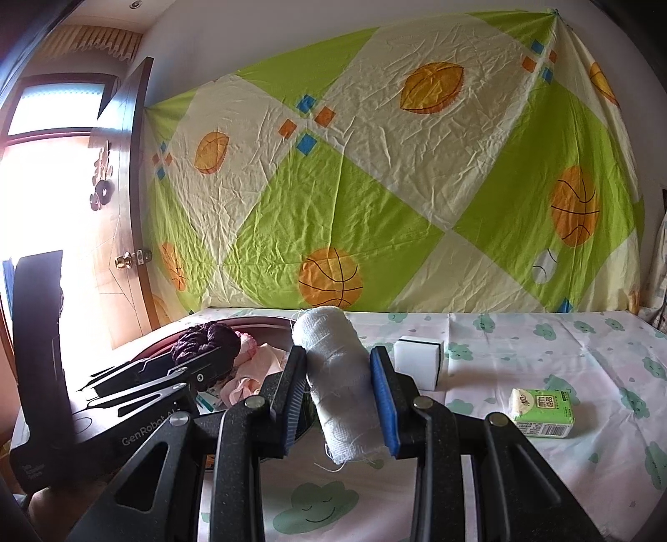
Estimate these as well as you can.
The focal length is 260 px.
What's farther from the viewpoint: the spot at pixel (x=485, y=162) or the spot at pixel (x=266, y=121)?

spot at pixel (x=266, y=121)

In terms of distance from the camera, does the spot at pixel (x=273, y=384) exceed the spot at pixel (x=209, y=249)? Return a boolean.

False

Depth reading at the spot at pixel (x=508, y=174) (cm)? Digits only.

35.7

